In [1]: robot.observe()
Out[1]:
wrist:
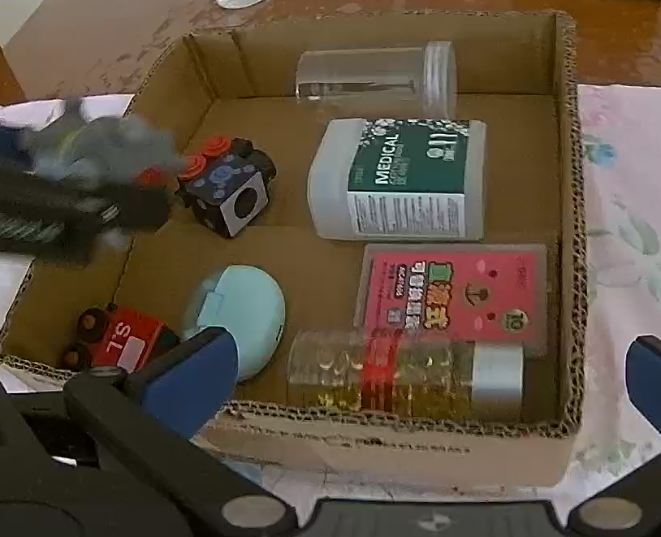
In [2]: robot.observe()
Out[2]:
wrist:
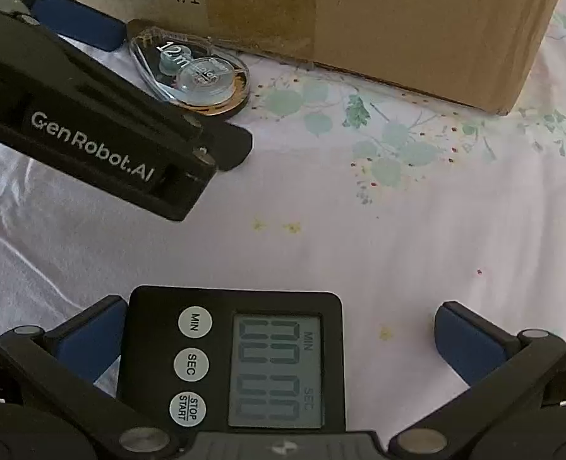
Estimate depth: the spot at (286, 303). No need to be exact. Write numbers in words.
fifteen centimetres

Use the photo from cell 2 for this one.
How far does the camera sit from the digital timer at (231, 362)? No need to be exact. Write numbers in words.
fourteen centimetres

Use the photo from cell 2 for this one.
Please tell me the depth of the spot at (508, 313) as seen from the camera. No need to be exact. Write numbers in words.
fifteen centimetres

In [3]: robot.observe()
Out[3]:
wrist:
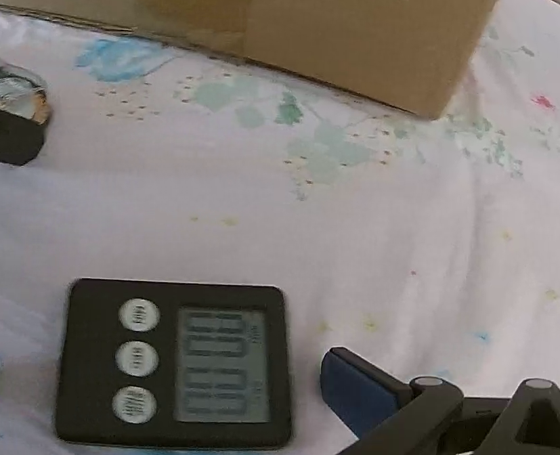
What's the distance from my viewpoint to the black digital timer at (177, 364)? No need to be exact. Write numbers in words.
fourteen centimetres

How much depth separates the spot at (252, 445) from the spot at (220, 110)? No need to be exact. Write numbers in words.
seven centimetres

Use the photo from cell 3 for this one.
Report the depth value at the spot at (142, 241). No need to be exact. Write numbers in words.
seventeen centimetres

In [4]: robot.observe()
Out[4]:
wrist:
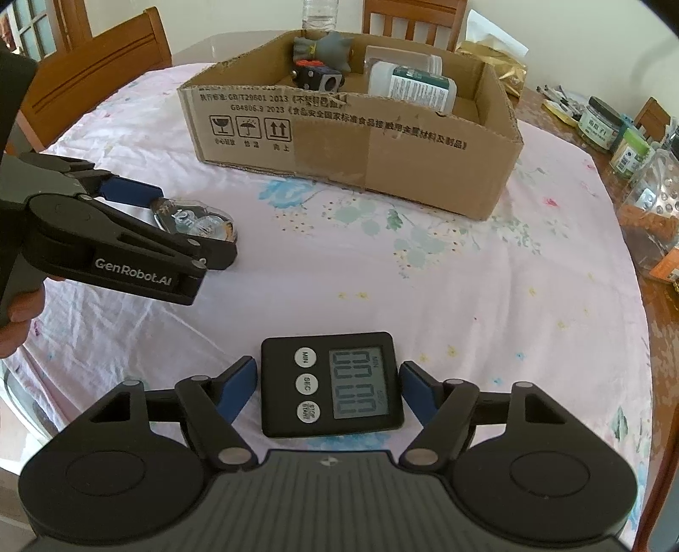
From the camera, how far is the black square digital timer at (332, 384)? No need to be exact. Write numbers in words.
thirteen centimetres

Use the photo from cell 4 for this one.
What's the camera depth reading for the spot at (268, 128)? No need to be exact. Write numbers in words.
twenty centimetres

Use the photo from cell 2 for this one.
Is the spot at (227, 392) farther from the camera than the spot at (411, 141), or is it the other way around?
the spot at (411, 141)

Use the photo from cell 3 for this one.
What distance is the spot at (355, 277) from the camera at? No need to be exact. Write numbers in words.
eighteen centimetres

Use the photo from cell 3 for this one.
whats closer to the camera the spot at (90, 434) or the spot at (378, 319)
the spot at (90, 434)

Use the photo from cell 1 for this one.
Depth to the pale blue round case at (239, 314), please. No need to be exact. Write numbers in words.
twenty-eight centimetres

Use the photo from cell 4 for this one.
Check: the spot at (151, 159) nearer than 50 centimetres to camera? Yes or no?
yes

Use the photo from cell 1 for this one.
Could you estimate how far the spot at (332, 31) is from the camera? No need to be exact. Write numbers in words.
thirty-five centimetres

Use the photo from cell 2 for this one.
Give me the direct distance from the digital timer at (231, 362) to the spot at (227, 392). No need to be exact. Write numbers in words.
one centimetre

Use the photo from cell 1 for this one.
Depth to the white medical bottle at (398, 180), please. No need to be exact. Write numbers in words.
twenty-seven centimetres

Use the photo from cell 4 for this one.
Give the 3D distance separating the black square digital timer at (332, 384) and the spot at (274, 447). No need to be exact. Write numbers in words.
four centimetres

